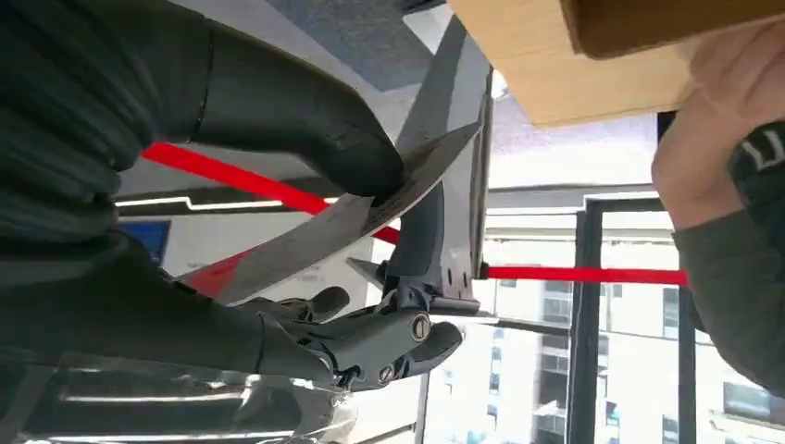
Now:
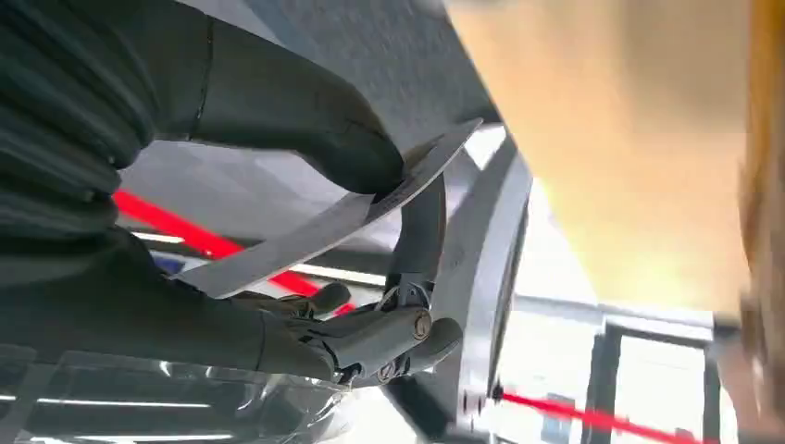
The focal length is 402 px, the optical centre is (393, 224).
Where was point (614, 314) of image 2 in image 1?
[593, 191]
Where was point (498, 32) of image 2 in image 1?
out of view
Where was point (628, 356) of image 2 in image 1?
[610, 228]
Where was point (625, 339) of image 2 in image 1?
[606, 214]
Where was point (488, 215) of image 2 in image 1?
[449, 97]
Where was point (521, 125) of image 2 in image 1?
out of view
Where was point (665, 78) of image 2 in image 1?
out of view
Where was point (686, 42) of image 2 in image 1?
out of view
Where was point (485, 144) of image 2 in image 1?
[440, 28]
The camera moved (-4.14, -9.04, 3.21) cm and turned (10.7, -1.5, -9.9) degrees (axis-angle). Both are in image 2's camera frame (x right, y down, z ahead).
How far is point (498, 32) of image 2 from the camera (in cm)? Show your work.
Same point in image 1: out of view, so can't triangulate
Estimated depth ~ 18.9 cm
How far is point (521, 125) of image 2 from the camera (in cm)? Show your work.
Same point in image 1: out of view, so can't triangulate
Estimated depth ~ 24.3 cm
